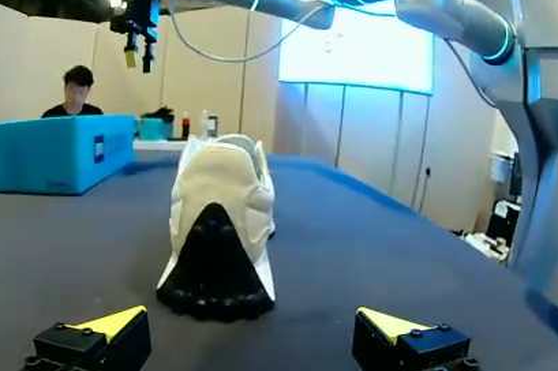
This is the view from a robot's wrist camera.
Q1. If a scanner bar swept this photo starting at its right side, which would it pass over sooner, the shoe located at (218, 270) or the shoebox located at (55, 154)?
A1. The shoe.

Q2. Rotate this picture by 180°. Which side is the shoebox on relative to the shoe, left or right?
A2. Right.

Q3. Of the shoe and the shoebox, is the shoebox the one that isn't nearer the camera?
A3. Yes.

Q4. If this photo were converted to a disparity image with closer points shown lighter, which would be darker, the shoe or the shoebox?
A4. The shoebox.

